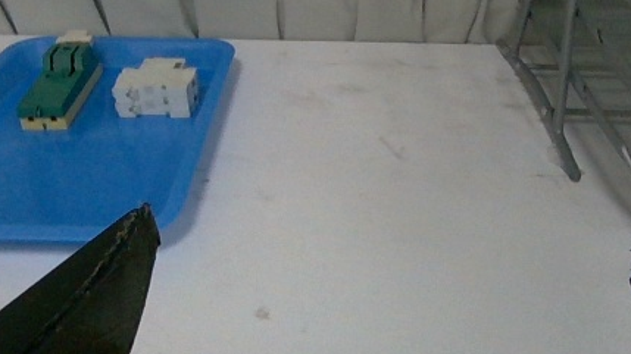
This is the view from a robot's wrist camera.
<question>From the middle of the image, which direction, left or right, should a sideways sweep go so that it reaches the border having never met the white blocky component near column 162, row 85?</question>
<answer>right</answer>
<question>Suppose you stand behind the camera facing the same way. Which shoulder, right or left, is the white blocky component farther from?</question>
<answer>right</answer>
